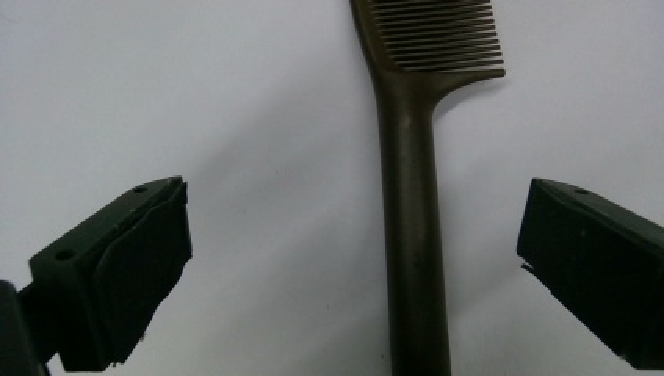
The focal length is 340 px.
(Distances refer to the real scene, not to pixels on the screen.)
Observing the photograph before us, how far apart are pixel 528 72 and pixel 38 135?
21.3 centimetres

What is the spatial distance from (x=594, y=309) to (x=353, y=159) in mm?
86

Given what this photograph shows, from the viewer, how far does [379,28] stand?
0.415ft

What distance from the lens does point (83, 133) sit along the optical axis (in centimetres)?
15.4

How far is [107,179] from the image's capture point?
0.494 feet

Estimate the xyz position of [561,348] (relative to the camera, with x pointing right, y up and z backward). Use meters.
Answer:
(0.078, -0.054, -0.114)

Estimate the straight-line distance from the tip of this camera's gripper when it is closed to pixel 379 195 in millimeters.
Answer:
19

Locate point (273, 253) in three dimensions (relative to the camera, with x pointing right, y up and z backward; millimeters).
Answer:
(-23, -26, -135)

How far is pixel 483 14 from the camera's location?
0.411 feet

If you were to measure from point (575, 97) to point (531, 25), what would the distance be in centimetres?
3.1

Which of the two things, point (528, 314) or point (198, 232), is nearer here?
point (528, 314)

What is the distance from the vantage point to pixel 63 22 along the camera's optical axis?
16.1cm

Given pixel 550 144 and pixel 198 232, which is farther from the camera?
pixel 198 232

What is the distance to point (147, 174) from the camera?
0.147 metres

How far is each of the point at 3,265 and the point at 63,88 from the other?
0.284 ft

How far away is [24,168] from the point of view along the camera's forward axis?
0.159 m

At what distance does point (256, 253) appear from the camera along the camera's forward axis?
13.6 cm

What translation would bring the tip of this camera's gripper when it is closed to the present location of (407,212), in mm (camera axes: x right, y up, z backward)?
(16, -6, -3)

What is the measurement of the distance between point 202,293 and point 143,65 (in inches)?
4.10

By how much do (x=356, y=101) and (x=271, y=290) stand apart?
0.267 feet

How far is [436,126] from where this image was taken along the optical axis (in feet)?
0.416

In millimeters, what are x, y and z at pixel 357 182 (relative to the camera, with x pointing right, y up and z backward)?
(10, 2, -131)

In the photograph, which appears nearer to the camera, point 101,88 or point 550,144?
point 550,144

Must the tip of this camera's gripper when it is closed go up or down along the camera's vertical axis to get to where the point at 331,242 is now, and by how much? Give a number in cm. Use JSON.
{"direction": "down", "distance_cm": 1.9}

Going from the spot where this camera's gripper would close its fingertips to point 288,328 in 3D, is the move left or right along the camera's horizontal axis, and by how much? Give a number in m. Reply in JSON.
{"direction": "left", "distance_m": 0.027}
